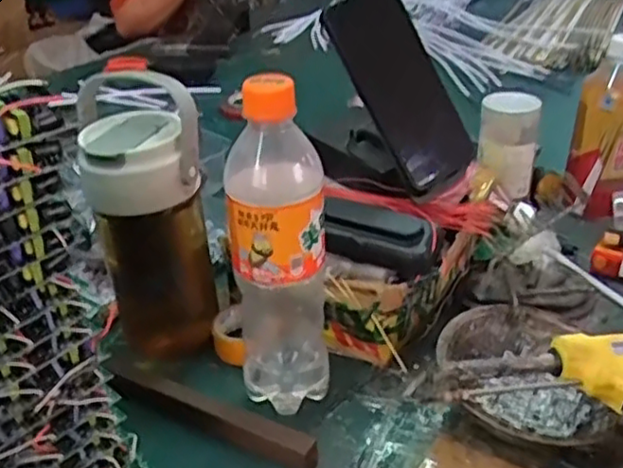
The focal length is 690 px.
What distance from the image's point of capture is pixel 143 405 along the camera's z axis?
50.6 cm

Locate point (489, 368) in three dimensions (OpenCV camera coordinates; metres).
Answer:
(0.116, 0.088, 0.454)

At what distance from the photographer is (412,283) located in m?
0.532

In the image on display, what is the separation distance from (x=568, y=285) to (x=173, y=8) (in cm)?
144.1

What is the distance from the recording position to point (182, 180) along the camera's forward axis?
495mm

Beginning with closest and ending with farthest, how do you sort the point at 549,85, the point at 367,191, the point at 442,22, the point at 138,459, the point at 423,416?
the point at 138,459 → the point at 423,416 → the point at 367,191 → the point at 549,85 → the point at 442,22

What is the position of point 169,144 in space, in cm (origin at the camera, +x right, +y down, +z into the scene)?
(-9.9, -6.2, 48.1)

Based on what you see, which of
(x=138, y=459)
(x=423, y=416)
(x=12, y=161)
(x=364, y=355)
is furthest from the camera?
(x=364, y=355)

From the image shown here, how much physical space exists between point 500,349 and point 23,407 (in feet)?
1.141

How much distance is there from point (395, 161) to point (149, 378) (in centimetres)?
25.9

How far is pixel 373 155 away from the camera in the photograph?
627 mm

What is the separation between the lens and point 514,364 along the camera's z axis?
459mm

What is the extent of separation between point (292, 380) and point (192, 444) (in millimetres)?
88

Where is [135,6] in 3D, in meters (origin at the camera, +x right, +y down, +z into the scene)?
(-0.469, -0.609, 1.853)

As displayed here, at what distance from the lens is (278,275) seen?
0.437 metres

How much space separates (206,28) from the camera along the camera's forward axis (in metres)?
1.547

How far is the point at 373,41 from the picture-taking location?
55.5cm

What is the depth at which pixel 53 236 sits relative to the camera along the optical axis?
34.1 cm

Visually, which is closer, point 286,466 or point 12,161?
point 12,161

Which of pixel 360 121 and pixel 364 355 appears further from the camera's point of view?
pixel 360 121

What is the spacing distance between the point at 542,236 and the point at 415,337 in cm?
18.1

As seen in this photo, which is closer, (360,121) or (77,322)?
(77,322)

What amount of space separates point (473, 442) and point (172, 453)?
20.4 cm
